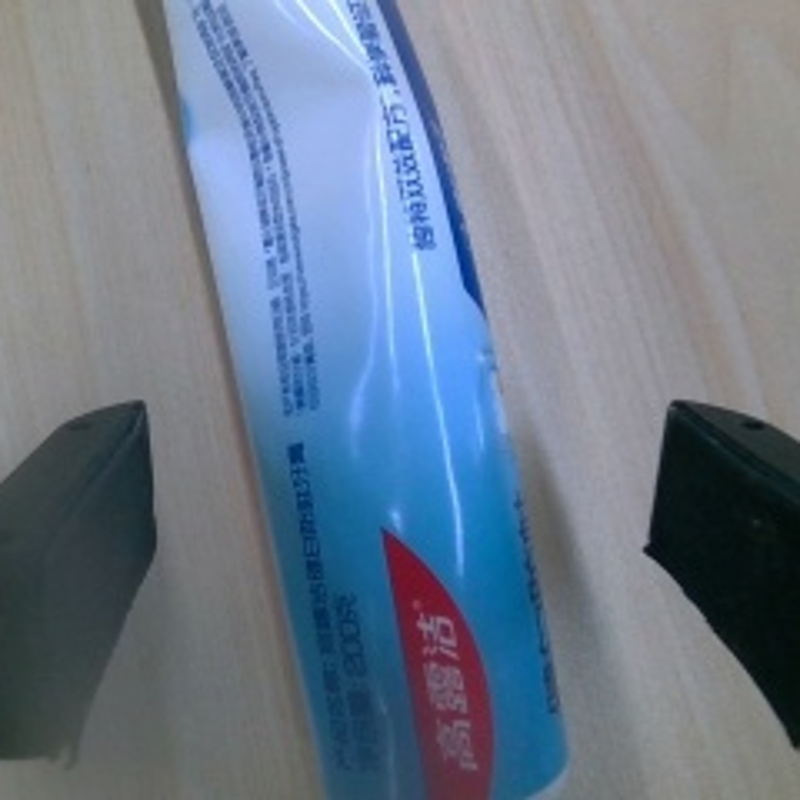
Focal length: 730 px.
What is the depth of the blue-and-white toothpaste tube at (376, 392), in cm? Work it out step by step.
Real size ≈ 3.8 cm
Edge pixels: (249, 420), (493, 367)
Size in pixels = √((493 - 249)² + (420 - 367)²) = 250 px
Depth = focal length · real size / size in pixels = 730 · 3.8 / 250 = 11.1 cm
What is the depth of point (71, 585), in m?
0.071
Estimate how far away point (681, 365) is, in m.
0.141
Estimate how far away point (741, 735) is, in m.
0.133
